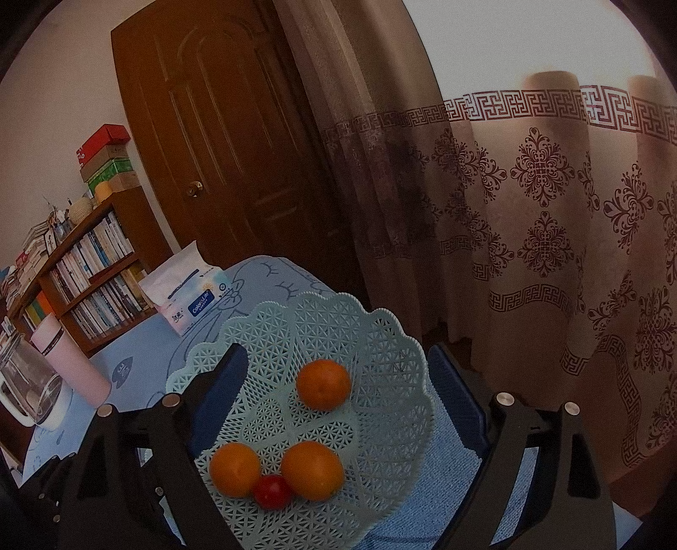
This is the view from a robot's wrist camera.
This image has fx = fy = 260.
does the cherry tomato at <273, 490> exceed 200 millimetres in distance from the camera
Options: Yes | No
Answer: No
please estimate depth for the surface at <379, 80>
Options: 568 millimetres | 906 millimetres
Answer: 568 millimetres
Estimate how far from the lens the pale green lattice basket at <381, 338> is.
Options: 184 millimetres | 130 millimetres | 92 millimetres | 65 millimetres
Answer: 184 millimetres
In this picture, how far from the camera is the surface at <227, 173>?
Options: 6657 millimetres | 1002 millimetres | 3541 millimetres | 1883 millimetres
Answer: 1002 millimetres
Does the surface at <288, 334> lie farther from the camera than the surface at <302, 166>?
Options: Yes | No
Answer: No
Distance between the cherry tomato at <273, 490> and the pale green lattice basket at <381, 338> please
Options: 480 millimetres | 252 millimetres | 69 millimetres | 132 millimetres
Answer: 132 millimetres
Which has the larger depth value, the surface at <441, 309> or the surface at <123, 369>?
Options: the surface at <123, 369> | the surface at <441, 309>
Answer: the surface at <441, 309>
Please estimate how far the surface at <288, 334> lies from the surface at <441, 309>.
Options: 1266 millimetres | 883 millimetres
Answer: 883 millimetres
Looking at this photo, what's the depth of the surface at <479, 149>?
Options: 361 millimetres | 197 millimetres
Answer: 361 millimetres
